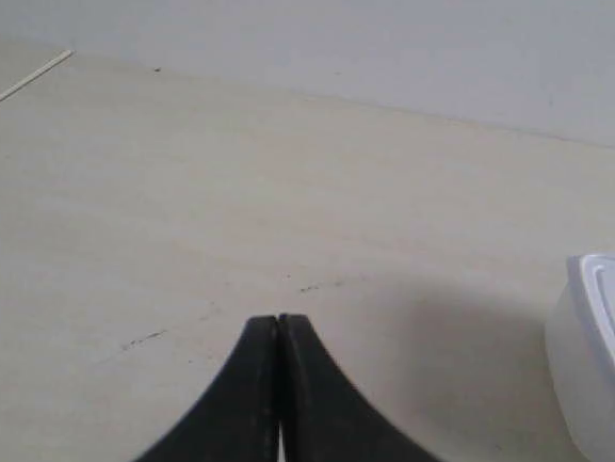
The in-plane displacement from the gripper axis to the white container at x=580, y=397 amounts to 18.8 centimetres to the right and 14.7 centimetres down.
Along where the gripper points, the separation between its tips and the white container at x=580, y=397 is 16.4 centimetres.
